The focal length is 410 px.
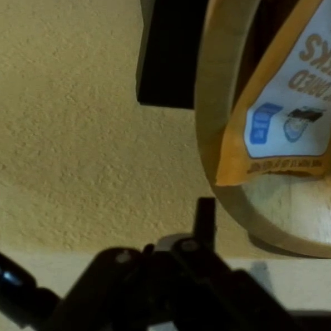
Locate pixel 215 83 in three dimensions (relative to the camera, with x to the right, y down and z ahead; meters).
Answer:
(0.018, -0.030, 0.148)

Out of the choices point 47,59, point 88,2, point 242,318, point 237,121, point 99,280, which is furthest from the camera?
point 88,2

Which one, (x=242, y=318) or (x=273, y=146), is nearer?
(x=242, y=318)

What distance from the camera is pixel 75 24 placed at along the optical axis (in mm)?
405

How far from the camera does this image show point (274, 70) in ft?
0.538

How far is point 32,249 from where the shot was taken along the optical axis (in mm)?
238

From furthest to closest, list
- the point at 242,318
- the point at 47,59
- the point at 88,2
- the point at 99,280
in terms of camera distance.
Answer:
1. the point at 88,2
2. the point at 47,59
3. the point at 99,280
4. the point at 242,318

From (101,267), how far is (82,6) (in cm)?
37.6

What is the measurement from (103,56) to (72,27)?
50 millimetres

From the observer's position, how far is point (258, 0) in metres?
0.127

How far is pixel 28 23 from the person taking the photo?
0.391 metres

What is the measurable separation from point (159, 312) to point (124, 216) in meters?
0.149

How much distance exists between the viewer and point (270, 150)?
20.2 centimetres

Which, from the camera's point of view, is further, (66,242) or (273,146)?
(66,242)

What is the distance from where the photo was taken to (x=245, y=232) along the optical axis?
10.73 inches

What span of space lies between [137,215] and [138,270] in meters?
0.154

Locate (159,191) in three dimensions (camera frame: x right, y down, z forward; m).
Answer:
(-0.003, 0.018, 0.283)

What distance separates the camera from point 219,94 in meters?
0.151

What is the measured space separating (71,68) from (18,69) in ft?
0.134

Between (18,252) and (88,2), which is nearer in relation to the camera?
(18,252)

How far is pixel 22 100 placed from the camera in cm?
31.9

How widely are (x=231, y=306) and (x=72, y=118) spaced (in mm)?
252

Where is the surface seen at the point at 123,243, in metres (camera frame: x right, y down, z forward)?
(-0.025, 0.047, 0.251)
